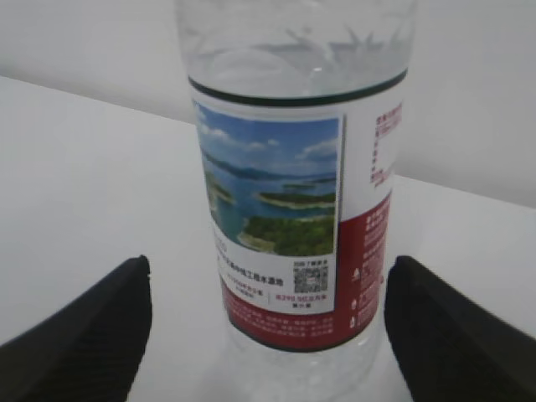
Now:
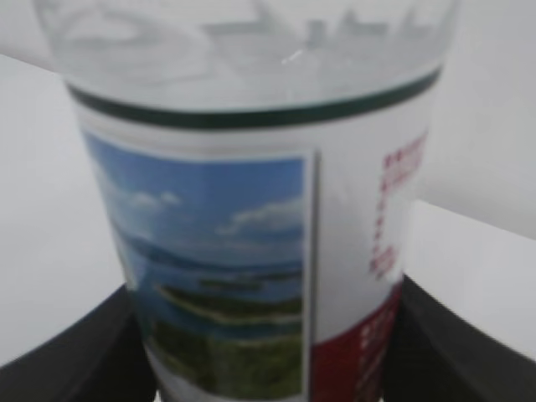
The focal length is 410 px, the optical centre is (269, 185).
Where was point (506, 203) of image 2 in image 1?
[423, 165]
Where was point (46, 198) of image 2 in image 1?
[38, 199]
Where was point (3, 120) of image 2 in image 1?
out of view
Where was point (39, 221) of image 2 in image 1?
[38, 218]
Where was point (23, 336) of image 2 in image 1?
[51, 305]
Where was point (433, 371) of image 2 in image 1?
on the gripper
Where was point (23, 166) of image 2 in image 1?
[8, 174]
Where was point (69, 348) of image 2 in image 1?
on the gripper
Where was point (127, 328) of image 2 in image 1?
on the gripper
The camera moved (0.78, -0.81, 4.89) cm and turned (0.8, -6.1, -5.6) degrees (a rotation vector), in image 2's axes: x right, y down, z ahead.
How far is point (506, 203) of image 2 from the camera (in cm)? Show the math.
Same point in image 1: (423, 165)
Lens distortion: small
With the camera's turn undone = (423, 165) rotated by (-0.8, 6.1, 5.6) degrees = (476, 188)
Shift in x = 476 - 506 = -30 px
Pixels from centre = 476 - 269 = 207 px
Depth = (focal length · move right - pixels from centre · move ahead) / shift = (410 · 0.78 - 207 · 4.89) / (-30) = (319.8 - 1012.23) / (-30) = -692.43 / (-30) = 23.1 cm
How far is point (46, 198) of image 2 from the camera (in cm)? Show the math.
Same point in image 1: (38, 199)
Lens distortion: small
With the camera's turn undone = (38, 199) rotated by (-0.8, 6.1, 5.6) degrees = (92, 184)
Shift in x = 92 - 46 = 46 px
Pixels from centre = 92 - 269 = -177 px
Depth = (focal length · move right - pixels from centre · move ahead) / shift = (410 · 0.78 - (-177) · 4.89) / 46 = (319.8 - (-865.53)) / 46 = 1185.33 / 46 = 25.8 cm
